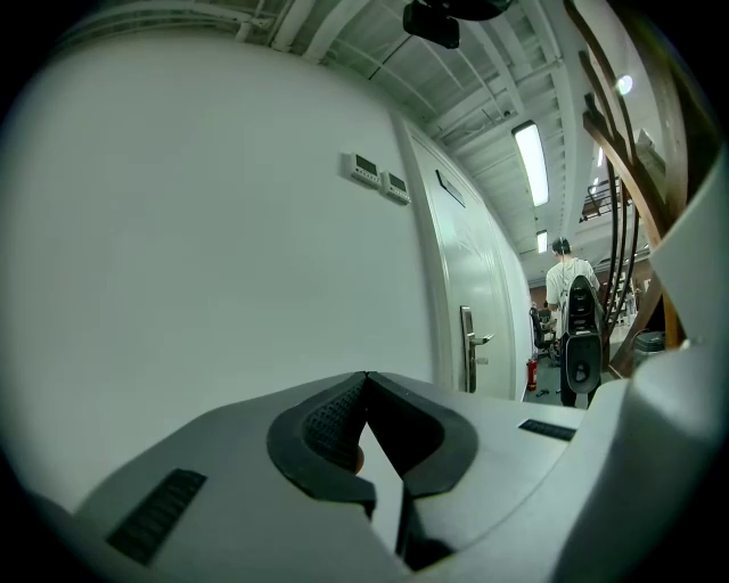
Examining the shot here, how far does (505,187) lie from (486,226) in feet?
4.263

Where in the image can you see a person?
(566, 284)

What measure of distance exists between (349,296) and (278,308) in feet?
0.386

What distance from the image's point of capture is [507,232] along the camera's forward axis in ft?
8.007

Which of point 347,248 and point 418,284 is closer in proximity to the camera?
point 347,248

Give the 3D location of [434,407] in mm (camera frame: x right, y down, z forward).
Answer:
(31, 51, 64)

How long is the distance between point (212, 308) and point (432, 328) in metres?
0.449

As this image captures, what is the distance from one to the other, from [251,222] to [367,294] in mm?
227

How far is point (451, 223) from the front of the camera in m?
0.689

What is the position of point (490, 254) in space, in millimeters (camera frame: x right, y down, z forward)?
(899, -254, 1057)

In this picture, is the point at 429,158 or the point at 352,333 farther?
the point at 429,158

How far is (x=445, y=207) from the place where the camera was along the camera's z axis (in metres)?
0.697

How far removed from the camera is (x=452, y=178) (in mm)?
942

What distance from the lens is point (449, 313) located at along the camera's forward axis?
0.437m

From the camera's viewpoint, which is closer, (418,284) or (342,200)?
(342,200)

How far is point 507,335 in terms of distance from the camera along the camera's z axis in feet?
3.348

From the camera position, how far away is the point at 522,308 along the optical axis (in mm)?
1780

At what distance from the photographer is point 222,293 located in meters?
0.182
